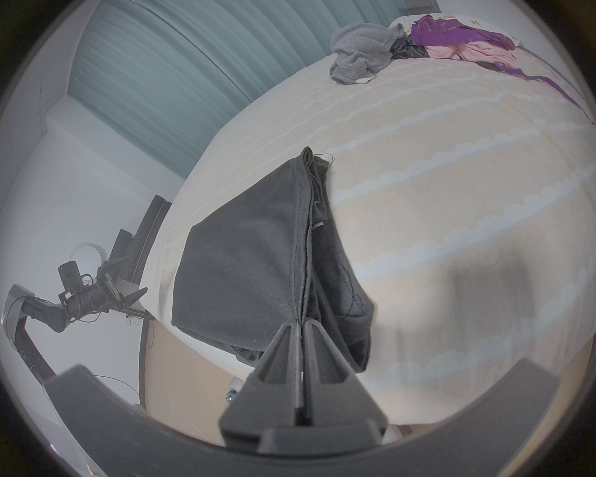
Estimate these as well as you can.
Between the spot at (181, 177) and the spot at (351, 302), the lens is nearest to the spot at (351, 302).
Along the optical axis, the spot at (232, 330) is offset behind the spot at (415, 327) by 54 mm.
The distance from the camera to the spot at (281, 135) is 302 mm.
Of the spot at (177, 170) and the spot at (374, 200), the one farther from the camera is the spot at (177, 170).
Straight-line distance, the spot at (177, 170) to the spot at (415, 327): 2943 mm.
